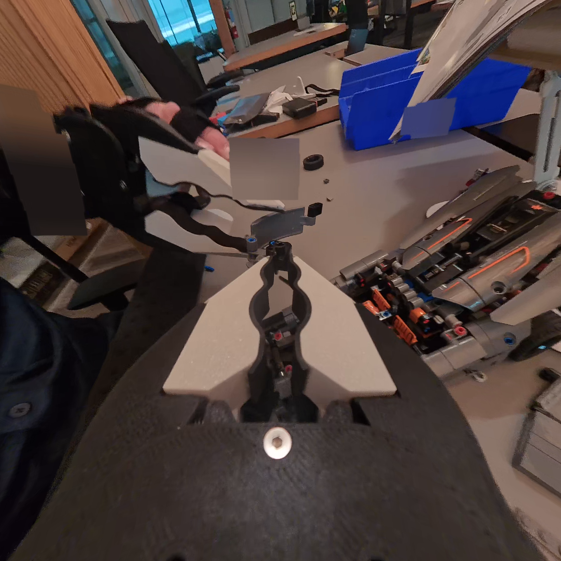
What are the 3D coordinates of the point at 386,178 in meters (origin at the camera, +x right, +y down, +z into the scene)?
(0.183, -0.177, 0.407)

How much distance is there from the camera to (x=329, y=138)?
22.65 inches

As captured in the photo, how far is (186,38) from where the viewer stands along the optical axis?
4.636 m

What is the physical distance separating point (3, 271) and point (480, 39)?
2599 millimetres

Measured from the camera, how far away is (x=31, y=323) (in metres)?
0.275

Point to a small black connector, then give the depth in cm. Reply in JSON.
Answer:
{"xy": [279, 249], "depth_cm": 14.0}

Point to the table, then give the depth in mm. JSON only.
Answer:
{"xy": [379, 194], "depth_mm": 380}

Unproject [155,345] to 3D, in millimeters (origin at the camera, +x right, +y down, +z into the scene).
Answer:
(-40, 21, 76)

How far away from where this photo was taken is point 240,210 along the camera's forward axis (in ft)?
1.497

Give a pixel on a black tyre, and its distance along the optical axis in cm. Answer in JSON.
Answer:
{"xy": [313, 162], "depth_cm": 50.2}

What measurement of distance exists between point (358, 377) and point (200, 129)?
19.1cm

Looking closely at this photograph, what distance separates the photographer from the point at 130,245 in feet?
6.312

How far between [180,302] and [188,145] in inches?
7.98

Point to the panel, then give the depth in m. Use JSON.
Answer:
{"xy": [276, 226], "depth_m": 0.172}

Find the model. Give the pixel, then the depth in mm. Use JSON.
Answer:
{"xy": [455, 288], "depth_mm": 167}

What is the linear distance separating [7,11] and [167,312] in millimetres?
602

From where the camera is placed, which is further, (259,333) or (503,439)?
(503,439)

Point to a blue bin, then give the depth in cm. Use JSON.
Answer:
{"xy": [379, 100], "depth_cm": 41.9}

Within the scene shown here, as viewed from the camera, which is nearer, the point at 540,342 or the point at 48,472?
the point at 540,342

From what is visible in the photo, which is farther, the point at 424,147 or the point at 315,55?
the point at 315,55

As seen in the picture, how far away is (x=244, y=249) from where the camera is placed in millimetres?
186

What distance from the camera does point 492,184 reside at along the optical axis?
196 mm

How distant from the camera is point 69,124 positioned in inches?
6.01
